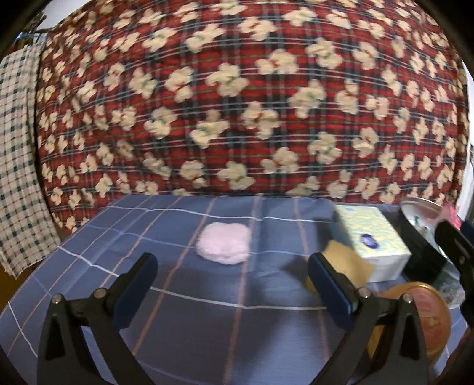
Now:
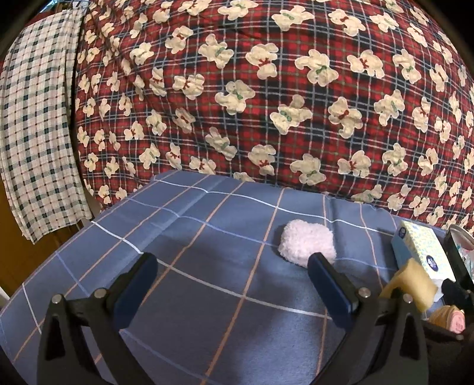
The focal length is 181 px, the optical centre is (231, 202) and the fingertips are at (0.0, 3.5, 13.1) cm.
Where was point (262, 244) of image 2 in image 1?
[186, 248]
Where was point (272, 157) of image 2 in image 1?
[201, 171]
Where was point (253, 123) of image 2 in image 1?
[179, 143]
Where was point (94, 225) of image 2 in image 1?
[59, 249]
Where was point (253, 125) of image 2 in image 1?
[179, 144]
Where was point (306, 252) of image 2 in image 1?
[216, 249]
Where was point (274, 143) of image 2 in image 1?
[199, 158]
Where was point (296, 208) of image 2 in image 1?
[225, 213]
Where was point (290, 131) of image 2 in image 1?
[210, 143]
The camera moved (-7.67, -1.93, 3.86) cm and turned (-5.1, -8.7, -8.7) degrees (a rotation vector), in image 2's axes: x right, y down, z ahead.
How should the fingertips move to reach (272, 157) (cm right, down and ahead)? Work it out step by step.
Same point in image 1: (201, 171)
Lens distortion: too large to triangulate
Depth ≈ 35.2 cm
Right of the camera ≈ 8.3 cm
Down from the camera ≈ -9.1 cm
From the fingertips = (right, down, depth) − fingertips = (8.3, -9.1, 35.2) − (0.0, 3.5, 13.1) = (8.3, -12.6, 22.1) cm
If I closed now, would that point be between the fingertips? no
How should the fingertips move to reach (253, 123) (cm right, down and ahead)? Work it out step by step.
Same point in image 1: (179, 143)
Lens distortion: too large to triangulate
Depth ≈ 32.0 cm
Right of the camera ≈ 4.2 cm
Down from the camera ≈ -15.0 cm
From the fingertips = (right, down, depth) − fingertips = (4.2, -15.0, 32.0) − (0.0, 3.5, 13.1) = (4.2, -18.5, 18.9) cm
If I closed now, would that point be between the fingertips? no
